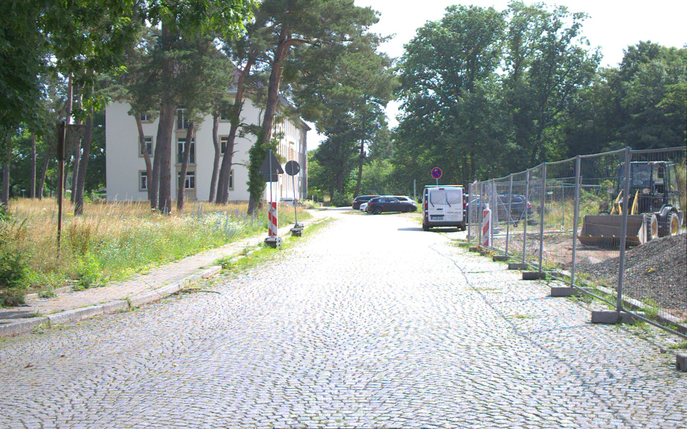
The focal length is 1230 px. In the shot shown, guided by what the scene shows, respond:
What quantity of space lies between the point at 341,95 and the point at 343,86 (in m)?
0.55

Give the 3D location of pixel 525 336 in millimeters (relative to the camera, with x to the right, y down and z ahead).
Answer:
(1927, 1312, 12836)

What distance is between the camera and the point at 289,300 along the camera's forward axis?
1728cm

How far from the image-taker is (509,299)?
1680 centimetres

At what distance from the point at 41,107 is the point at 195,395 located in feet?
28.5

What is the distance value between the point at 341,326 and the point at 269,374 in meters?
3.49

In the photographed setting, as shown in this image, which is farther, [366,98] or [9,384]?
[366,98]

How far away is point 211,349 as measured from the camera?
11862mm

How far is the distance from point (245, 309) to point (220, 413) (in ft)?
25.5

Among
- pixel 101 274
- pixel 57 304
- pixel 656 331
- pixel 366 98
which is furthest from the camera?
pixel 366 98

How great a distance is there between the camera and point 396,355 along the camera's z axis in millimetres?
11310

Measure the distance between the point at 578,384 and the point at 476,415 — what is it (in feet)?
5.40

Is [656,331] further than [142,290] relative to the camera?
No

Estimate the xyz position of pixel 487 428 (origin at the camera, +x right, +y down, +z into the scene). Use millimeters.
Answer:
(937, 1385, 7825)

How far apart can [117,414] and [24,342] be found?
16.1 feet

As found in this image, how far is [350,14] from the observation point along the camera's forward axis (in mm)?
67060

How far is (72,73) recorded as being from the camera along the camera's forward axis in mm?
19241

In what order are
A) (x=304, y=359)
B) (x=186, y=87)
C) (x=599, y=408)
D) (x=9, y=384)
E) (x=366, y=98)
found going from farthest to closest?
(x=366, y=98)
(x=186, y=87)
(x=304, y=359)
(x=9, y=384)
(x=599, y=408)

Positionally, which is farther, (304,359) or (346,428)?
(304,359)

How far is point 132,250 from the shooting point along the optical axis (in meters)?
24.2

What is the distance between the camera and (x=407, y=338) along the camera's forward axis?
12645mm

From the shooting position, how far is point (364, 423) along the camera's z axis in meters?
8.02

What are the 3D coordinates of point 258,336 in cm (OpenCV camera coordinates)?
(-87, 133, 1291)
